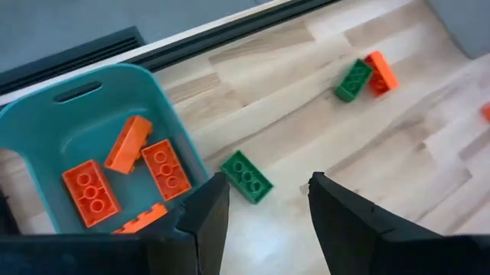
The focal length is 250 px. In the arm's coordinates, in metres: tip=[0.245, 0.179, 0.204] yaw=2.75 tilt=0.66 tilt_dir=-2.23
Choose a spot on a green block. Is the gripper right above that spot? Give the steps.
Green block: pixel (246, 176)
Where the gripper would land: (223, 201)
Gap right in the picture ~ 0.027 m
Gap up in the picture ~ 0.029 m
Picture right, in the arm's axes = (cos(yaw), sin(yaw)) = (cos(2.75), sin(2.75)) = (-0.924, 0.382)
Picture up, in the arm's axes = (-sin(yaw), cos(yaw)) = (-0.382, -0.924)
Move = gap right * picture right + gap up * picture up = 0.027 * (-0.924, 0.382) + 0.029 * (-0.382, -0.924) = (-0.036, -0.016) m
Goal = tip + move = (0.245, 0.179) + (-0.036, -0.016) = (0.209, 0.163) m
Distance to move = sqrt((-0.036)**2 + (-0.016)**2) = 0.039 m
Lined up (within 0.02 m)? 0.039 >= 0.02, so no
